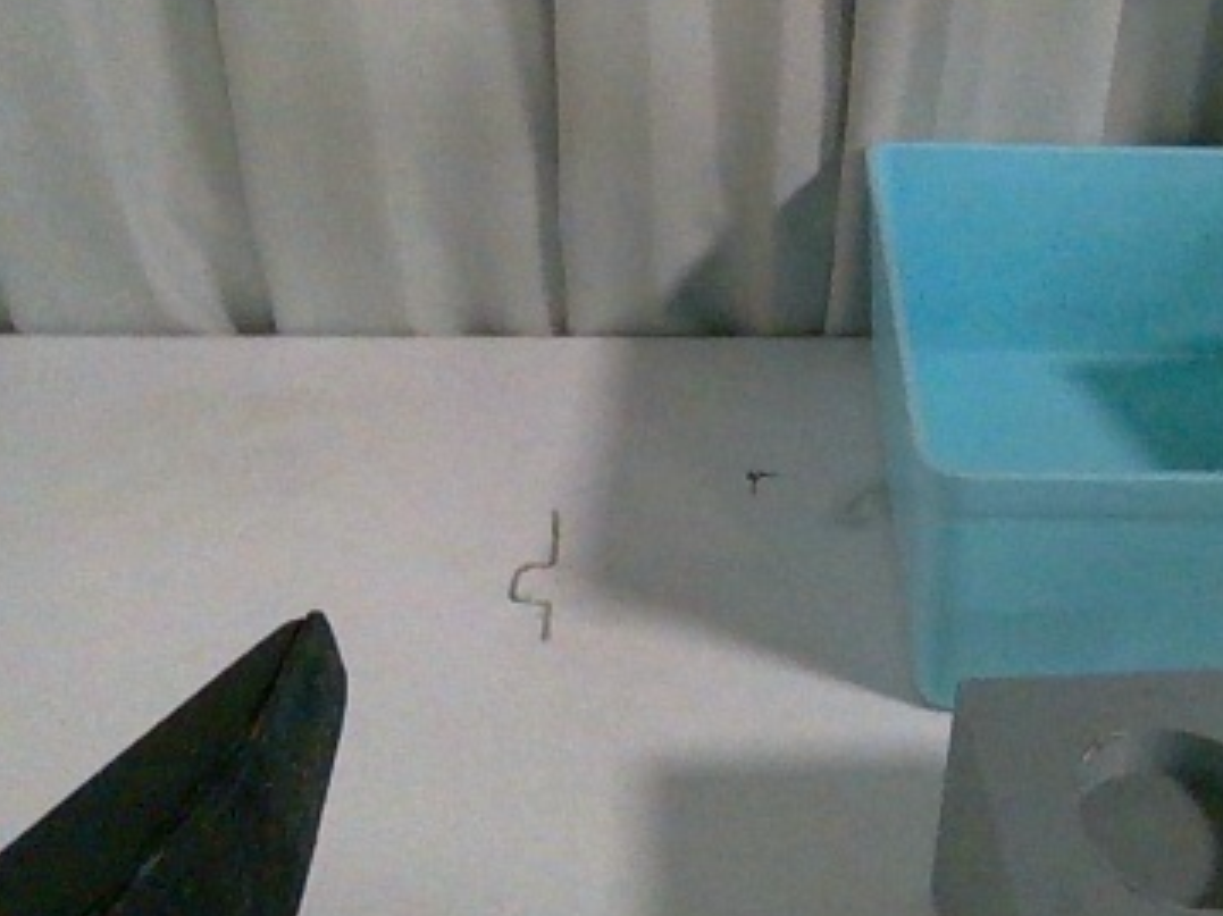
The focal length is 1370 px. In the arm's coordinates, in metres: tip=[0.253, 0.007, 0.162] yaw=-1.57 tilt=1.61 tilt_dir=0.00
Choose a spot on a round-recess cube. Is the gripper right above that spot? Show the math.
Round-recess cube: pixel (1187, 907)
Going straight down, the gripper lands: below the picture
Gap right in the picture ≈ 0.097 m
Gap up in the picture ≈ 0.128 m
Picture right, in the arm's axes = (cos(yaw), sin(yaw)) = (cos(-1.57), sin(-1.57)) = (0.001, -1.000)
Picture up, in the arm's axes = (-sin(yaw), cos(yaw)) = (1.000, 0.001)
Move = gap right × picture right + gap up × picture up = 0.097 × (0.001, -1.000) + 0.128 × (1.000, 0.001) = (0.128, -0.097) m
Target = tip + move = (0.253, 0.007) + (0.128, -0.097) = (0.381, -0.090) m
Length of the move = √(0.128² + (-0.097)²) = 0.161 m
Lined up (within 0.02 m)? 0.161 ≥ 0.02, so no
